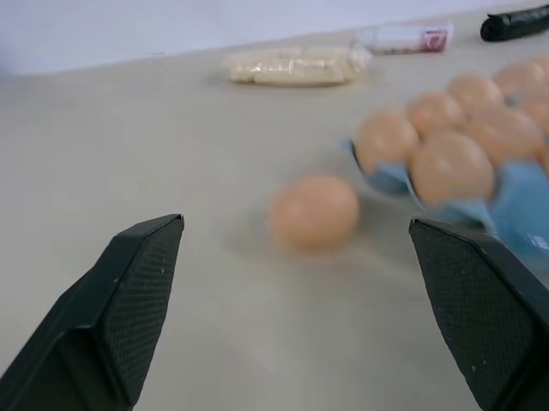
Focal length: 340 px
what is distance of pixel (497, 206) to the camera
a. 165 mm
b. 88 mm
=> a. 165 mm
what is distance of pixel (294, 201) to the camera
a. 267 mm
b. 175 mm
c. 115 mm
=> b. 175 mm
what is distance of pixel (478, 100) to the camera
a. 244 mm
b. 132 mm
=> a. 244 mm
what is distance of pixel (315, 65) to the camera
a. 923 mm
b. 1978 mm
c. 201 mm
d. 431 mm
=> d. 431 mm
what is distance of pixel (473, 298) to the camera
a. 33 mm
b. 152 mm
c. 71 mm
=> c. 71 mm
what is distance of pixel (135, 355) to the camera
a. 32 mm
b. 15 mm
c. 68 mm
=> c. 68 mm
